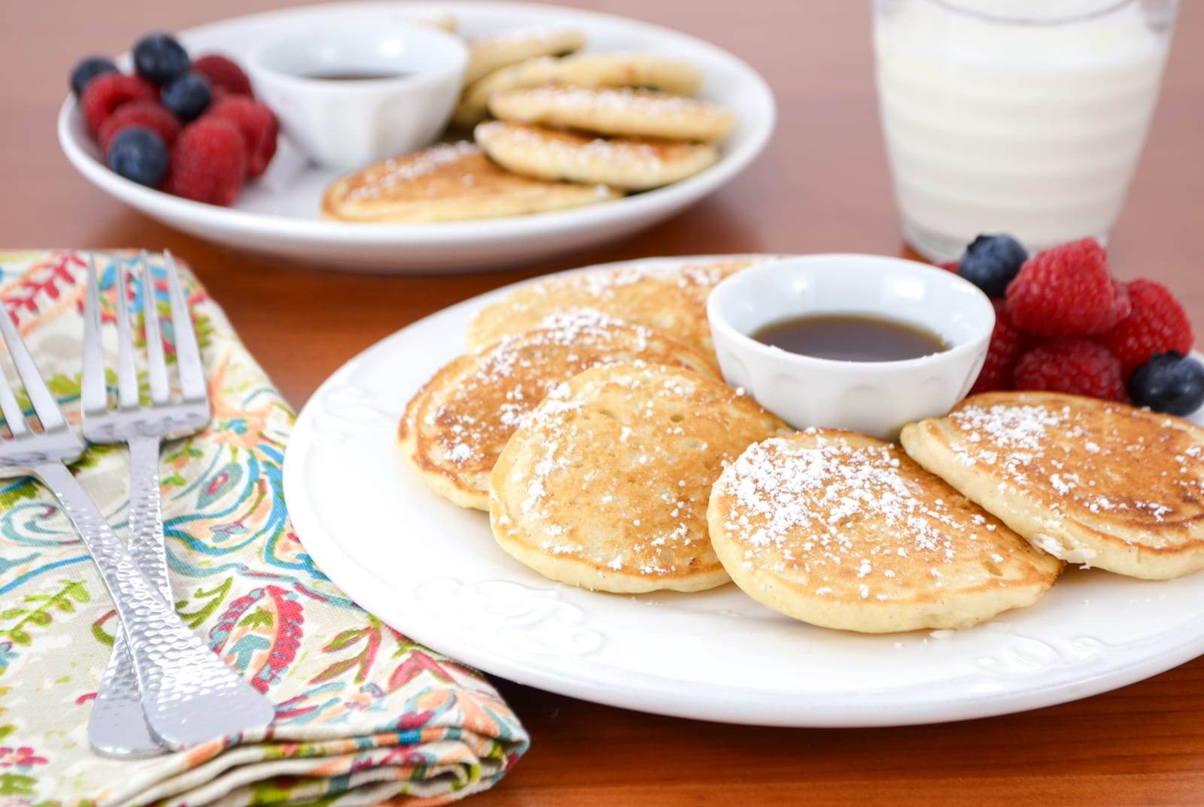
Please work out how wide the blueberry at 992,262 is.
0.7 inches

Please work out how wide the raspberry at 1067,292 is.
0.9 inches

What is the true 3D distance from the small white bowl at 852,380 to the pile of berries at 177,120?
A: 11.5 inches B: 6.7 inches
A

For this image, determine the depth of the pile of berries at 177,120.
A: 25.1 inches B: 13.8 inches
A

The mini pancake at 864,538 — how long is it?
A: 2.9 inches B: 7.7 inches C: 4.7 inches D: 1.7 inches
A

